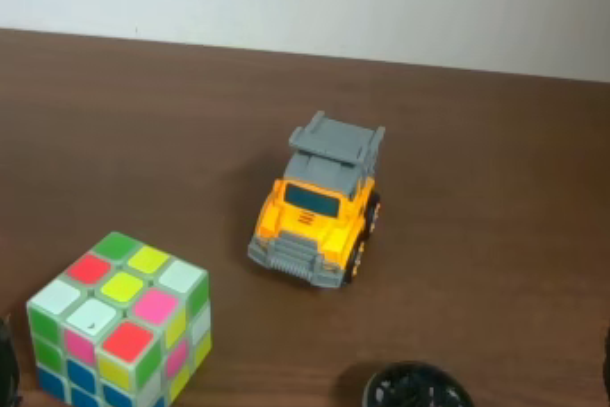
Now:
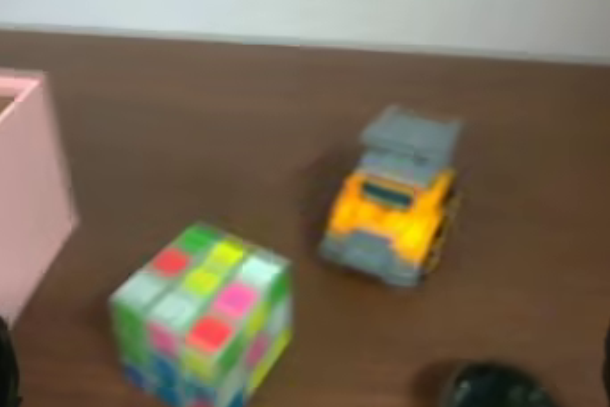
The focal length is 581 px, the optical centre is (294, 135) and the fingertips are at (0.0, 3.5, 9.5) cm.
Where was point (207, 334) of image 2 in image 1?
[126, 341]
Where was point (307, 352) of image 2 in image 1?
[231, 355]
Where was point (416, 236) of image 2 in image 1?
[341, 240]
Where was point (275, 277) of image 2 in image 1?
[196, 284]
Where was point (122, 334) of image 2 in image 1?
[40, 341]
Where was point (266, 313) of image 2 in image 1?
[187, 319]
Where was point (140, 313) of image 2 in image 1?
[57, 320]
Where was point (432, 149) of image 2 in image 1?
[358, 155]
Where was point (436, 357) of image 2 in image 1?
[358, 359]
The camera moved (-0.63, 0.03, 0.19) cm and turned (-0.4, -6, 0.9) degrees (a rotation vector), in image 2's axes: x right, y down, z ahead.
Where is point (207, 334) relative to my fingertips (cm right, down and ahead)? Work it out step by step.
In image 1: (126, 341)
Lens distortion: small, but the point shifts too little to triangulate reliably
Depth ~ 23.2 cm
Right of the camera = (x - centre x) * depth / focal length = (207 - 294) * 23.2 / 581 = -3.5 cm
Down from the camera = (y - centre y) * depth / focal length = (334 - 135) * 23.2 / 581 = 7.9 cm
Offset = (right, down, depth) - fingertips = (-3.5, 7.9, 23.2) - (0.0, 3.5, 9.5) = (-3.5, 4.4, 13.7) cm
If I closed now, would that point be between the fingertips? no
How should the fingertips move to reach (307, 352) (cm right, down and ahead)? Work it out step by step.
In image 1: (231, 355)
Lens distortion: small, but the point shifts too little to triangulate reliably
Depth ~ 29.4 cm
Right of the camera = (x - centre x) * depth / focal length = (307 - 294) * 29.4 / 581 = 0.7 cm
Down from the camera = (y - centre y) * depth / focal length = (352 - 135) * 29.4 / 581 = 11.0 cm
Offset = (right, down, depth) - fingertips = (0.7, 11.0, 29.4) - (0.0, 3.5, 9.5) = (0.7, 7.5, 19.9) cm
If I closed now, would that point be between the fingertips? no
